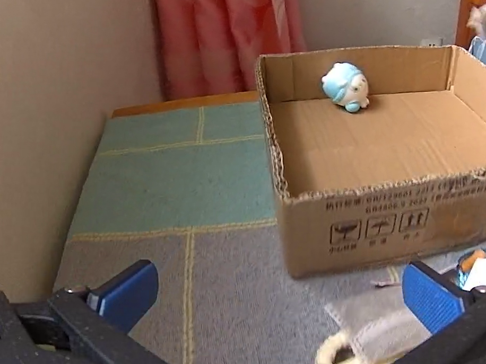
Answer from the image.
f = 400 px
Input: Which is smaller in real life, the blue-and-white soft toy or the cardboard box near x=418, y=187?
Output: blue-and-white soft toy
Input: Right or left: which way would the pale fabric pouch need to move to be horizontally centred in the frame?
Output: left
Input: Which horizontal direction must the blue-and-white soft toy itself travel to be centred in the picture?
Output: left
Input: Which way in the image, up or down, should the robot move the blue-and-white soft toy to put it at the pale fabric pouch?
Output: down
